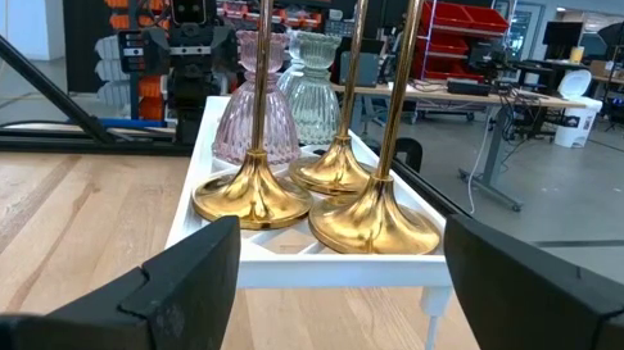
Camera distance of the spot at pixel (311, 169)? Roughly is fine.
0.27 m

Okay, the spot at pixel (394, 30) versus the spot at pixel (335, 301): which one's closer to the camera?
the spot at pixel (335, 301)

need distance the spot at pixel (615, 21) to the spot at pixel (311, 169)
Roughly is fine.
6.25 m

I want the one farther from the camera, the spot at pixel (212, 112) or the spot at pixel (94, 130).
the spot at pixel (94, 130)

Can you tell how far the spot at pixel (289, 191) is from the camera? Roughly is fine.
0.25 m

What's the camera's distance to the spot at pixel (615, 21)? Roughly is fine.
4.99 m

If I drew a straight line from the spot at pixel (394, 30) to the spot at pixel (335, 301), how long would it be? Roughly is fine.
4.59 m

